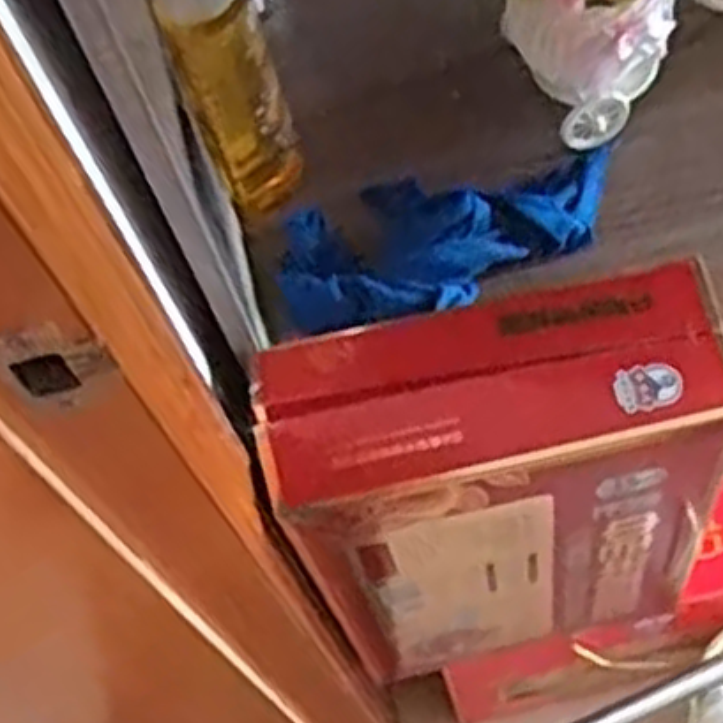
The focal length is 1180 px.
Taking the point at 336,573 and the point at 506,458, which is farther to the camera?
the point at 336,573

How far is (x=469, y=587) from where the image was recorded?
2.752 ft

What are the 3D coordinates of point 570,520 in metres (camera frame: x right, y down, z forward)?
(0.137, 0.104, 0.759)

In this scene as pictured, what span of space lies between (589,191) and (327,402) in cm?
25.7

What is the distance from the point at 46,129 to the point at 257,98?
0.352 metres

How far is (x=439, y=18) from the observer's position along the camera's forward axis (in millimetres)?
847

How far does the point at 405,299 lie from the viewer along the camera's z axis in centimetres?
75.4

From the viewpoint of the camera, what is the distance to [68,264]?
1.360 feet

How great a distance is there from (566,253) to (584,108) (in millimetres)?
100

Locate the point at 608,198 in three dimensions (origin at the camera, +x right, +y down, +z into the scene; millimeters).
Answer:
(173, -113, 823)

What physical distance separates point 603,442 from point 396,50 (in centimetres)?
33.4

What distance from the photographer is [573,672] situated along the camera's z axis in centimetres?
116.3

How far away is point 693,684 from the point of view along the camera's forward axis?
2.332 feet

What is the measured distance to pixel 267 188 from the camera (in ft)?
2.773

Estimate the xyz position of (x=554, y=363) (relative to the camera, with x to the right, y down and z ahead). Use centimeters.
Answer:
(11.5, 0.1, 69.7)

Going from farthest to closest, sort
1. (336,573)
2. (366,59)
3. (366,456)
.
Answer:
(366,59) > (336,573) > (366,456)

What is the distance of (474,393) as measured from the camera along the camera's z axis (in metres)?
0.691

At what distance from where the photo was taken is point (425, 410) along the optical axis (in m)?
0.685

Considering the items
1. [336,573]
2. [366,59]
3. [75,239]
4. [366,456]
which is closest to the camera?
[75,239]

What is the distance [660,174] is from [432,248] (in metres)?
0.191

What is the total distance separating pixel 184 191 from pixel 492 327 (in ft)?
0.691

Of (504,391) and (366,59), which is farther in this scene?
(366,59)

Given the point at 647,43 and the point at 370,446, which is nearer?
the point at 370,446
